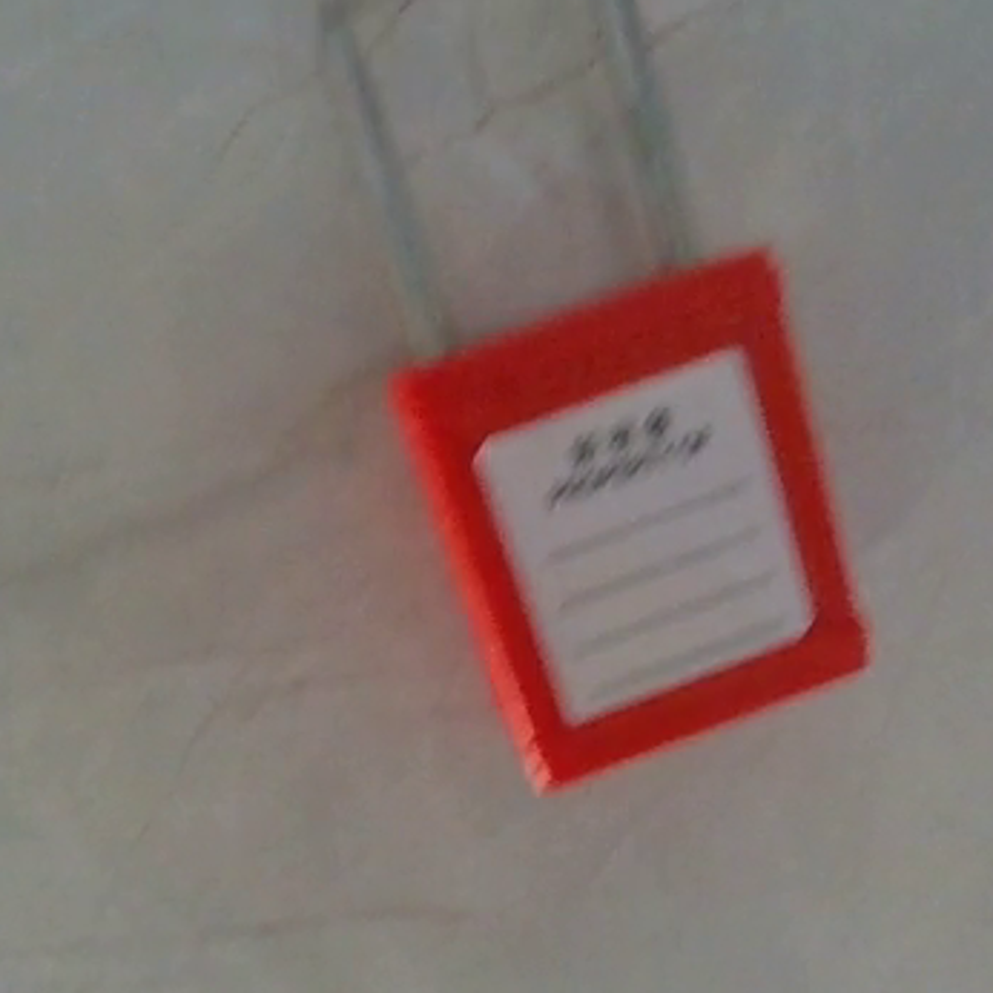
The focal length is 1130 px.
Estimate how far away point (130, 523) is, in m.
0.124
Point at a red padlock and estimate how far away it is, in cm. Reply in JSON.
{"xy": [615, 452], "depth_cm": 10.8}
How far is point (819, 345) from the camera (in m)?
0.128
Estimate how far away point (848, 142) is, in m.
0.122
